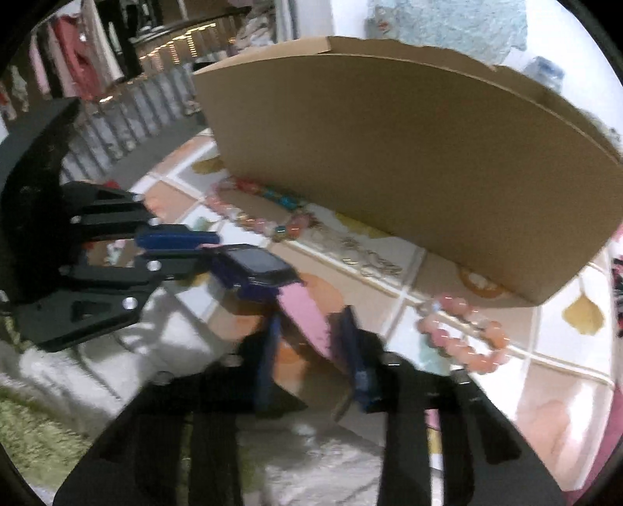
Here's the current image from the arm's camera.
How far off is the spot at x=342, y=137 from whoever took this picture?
It's 12.4 cm away.
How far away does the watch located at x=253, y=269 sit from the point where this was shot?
It's about 11.6 cm away.
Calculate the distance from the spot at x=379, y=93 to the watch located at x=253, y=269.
That's roughly 10.6 cm.
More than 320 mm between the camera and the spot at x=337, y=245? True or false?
False
